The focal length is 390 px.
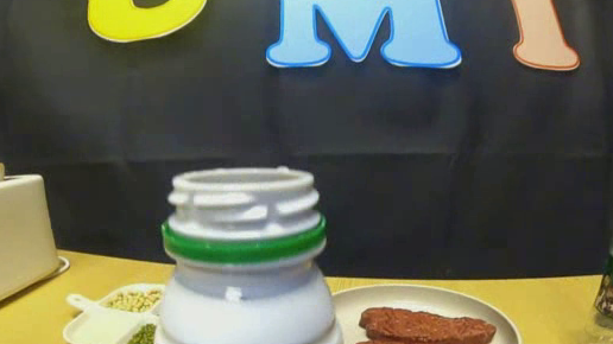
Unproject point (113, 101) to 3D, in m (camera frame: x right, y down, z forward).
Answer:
(-0.401, -0.182, 0.742)

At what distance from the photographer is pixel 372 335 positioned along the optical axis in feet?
1.084

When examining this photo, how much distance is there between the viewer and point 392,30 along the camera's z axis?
0.673 metres

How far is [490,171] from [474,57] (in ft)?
0.803

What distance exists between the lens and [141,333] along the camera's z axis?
12.45 inches

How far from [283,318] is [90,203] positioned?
2.654ft

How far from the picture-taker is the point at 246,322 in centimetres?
8.4

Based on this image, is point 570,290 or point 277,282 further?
point 570,290

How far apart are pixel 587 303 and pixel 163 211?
2.438 ft

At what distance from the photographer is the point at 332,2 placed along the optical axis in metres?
0.682

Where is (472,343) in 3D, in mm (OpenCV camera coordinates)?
(155, 172, 299)

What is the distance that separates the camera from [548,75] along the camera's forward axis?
64.3cm

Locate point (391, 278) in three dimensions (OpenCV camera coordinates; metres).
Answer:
(0.162, 0.223, 0.689)

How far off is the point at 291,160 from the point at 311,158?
37mm

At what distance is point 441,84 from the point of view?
0.668 metres

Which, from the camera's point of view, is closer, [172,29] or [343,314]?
[343,314]

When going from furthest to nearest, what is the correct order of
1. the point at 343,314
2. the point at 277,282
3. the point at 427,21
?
the point at 427,21, the point at 343,314, the point at 277,282

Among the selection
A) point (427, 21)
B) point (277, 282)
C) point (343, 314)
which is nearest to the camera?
point (277, 282)

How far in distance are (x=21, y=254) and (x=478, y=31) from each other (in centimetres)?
87.5

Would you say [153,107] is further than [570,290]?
Yes

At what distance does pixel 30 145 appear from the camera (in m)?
0.774

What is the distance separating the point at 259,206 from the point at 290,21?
69.2 cm

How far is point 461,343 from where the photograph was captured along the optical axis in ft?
0.984
